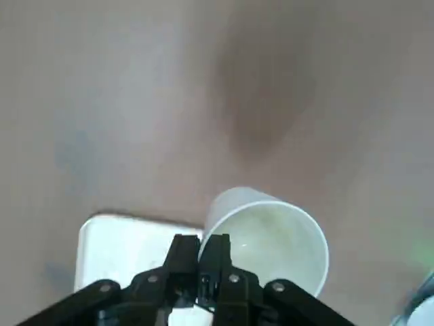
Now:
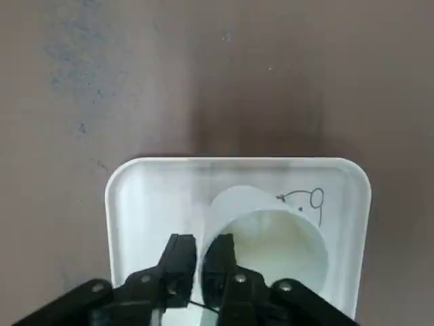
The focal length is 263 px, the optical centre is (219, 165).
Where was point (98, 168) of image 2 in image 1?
[77, 213]
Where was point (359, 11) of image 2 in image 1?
[249, 163]
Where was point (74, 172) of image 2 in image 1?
[61, 212]
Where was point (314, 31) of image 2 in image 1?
[221, 168]
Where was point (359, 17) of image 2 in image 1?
[248, 166]
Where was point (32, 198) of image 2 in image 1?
[32, 221]
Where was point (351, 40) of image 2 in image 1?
[242, 176]
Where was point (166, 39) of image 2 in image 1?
[131, 154]
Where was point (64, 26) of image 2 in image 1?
[68, 135]
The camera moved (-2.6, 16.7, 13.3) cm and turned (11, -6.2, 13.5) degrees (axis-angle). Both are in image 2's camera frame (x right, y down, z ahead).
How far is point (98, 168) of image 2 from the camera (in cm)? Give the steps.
Match in image 1: (77, 213)
Lens distortion: small
With the camera's turn undone = (77, 213) rotated by (-11, 6.2, -13.5) degrees = (125, 293)
Shift in y = 293 - 168 = 125 px
Pixels from centre = 293 - 165 = 128 px
Depth = (focal length · move down - pixels from centre · move ahead) / shift = (263 · 16.7 - 128 · 13.3) / 125 = (4392.1 - 1702.4) / 125 = 2689.7 / 125 = 21.5 cm
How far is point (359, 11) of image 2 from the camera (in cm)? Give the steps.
Match in image 1: (249, 163)
Lens distortion: small
With the camera's turn undone = (249, 163) rotated by (-11, 6.2, -13.5) degrees = (283, 203)
Shift in y = 203 - 11 = 192 px
Pixels from centre = 203 - 165 = 38 px
Depth = (focal length · move down - pixels from centre · move ahead) / shift = (263 · 16.7 - 38 · 13.3) / 192 = (4392.1 - 505.4) / 192 = 3886.7 / 192 = 20.2 cm
